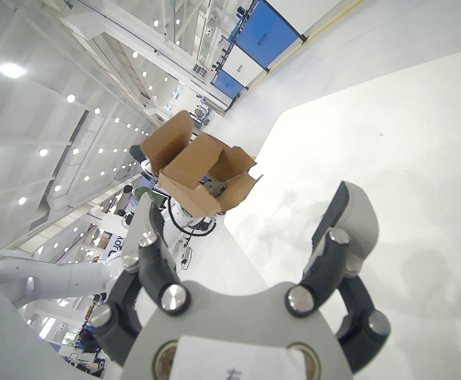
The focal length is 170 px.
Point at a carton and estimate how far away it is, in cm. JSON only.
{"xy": [180, 164], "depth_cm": 20.0}
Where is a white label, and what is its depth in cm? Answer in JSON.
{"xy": [199, 358], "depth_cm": 4.4}
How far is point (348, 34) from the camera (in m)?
2.049
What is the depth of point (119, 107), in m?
5.760
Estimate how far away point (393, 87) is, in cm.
38.6
